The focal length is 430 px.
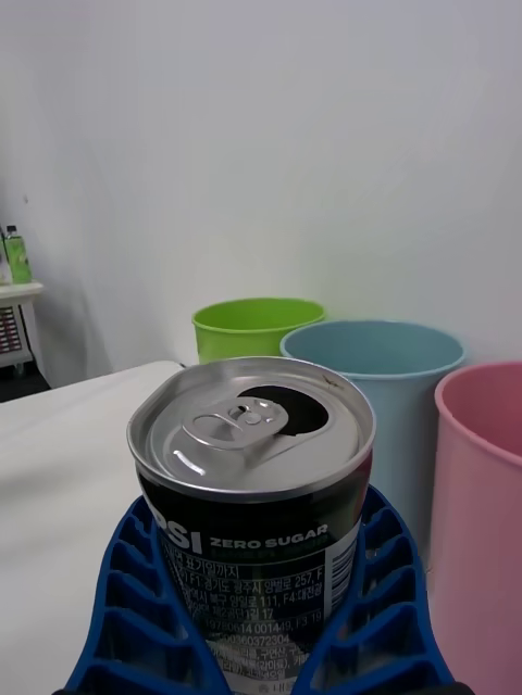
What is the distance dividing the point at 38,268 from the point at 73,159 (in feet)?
3.700

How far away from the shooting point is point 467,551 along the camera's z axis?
0.846 feet

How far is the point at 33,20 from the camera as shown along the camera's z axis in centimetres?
130.2

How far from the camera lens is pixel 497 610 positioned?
24.7 centimetres

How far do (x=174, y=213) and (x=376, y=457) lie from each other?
67.4cm

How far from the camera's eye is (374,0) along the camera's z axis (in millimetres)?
406

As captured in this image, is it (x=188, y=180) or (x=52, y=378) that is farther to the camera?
(x=52, y=378)

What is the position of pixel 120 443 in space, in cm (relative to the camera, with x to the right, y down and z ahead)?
(-21.6, 14.7, 67.6)

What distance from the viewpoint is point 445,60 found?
0.367 m

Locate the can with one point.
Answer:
[256,478]

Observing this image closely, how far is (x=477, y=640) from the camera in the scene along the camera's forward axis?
266 millimetres

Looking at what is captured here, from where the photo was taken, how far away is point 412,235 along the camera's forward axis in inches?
17.12

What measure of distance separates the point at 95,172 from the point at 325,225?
0.907 m

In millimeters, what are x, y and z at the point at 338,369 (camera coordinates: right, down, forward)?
(91, 21, 474)

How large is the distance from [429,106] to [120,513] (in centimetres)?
55.0

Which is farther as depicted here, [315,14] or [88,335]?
[88,335]

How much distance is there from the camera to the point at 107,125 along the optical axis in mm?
1033
